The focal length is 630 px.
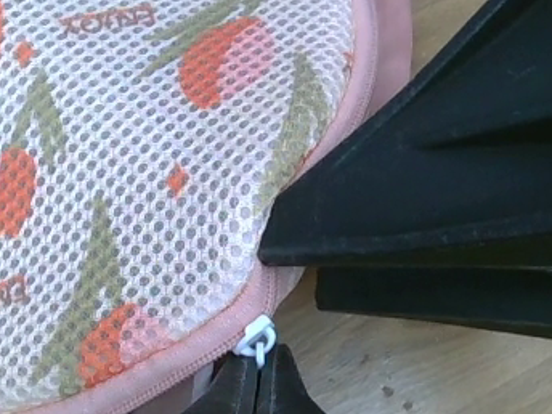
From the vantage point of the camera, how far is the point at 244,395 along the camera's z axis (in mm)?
106

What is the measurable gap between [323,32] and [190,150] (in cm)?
4.3

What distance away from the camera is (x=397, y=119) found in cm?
13.0

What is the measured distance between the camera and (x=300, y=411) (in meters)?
0.10

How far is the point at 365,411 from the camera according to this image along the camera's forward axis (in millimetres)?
248

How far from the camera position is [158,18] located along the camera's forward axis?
6.38 inches

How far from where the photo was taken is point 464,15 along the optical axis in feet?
0.97

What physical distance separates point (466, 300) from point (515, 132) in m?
0.05

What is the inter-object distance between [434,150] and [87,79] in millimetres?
84

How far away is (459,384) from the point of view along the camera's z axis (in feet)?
0.85

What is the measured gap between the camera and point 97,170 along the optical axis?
0.14 m

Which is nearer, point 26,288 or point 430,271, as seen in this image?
point 26,288

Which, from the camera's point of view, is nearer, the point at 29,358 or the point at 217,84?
the point at 29,358

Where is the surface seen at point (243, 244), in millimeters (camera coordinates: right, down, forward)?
(-7, 8, 129)

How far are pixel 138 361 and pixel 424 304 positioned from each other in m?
0.07

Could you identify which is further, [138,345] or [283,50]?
[283,50]

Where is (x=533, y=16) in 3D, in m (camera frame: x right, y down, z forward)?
(0.051, -0.037, 0.127)

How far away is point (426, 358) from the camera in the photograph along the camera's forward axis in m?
0.26

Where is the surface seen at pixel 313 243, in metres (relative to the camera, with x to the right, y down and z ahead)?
(0.008, 0.007, 0.126)

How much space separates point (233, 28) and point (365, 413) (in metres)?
0.16
